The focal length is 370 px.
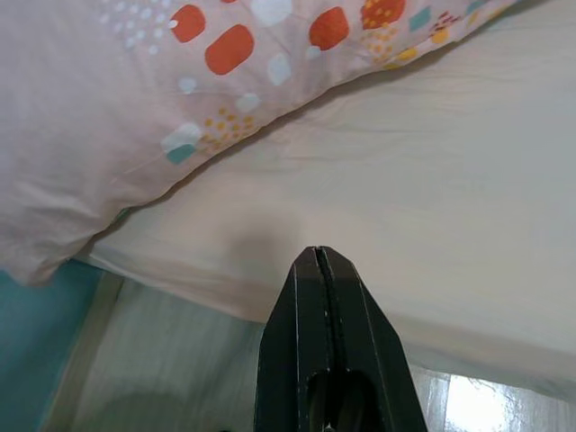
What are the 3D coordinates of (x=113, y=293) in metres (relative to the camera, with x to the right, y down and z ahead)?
(-0.413, 0.192, 0.857)

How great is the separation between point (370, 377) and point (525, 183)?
29.9 cm

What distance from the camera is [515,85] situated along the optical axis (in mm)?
325

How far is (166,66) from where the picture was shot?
0.28 m

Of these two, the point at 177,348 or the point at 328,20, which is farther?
the point at 177,348

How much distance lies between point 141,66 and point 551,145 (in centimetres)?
33.8

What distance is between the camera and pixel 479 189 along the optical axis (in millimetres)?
306

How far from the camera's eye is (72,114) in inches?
11.41

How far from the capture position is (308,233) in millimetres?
336

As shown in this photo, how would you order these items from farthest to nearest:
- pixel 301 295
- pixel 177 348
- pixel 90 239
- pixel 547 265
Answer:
pixel 177 348 → pixel 90 239 → pixel 547 265 → pixel 301 295

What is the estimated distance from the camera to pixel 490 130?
1.047 feet

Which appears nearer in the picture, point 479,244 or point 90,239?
point 479,244

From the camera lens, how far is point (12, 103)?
11.56 inches

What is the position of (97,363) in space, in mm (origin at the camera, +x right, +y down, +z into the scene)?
(-455, 359, 864)

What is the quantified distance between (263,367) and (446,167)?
0.29 metres

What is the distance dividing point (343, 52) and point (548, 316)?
0.872 ft

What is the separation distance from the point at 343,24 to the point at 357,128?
94 millimetres

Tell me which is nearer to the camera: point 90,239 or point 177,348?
point 90,239

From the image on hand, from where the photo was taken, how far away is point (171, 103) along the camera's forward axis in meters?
0.29

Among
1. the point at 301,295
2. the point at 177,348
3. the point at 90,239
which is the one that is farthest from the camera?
the point at 177,348

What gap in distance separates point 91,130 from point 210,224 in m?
0.13

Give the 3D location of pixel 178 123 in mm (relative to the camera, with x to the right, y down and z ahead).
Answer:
(-92, -75, 305)

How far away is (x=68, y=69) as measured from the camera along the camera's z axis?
28.4 cm
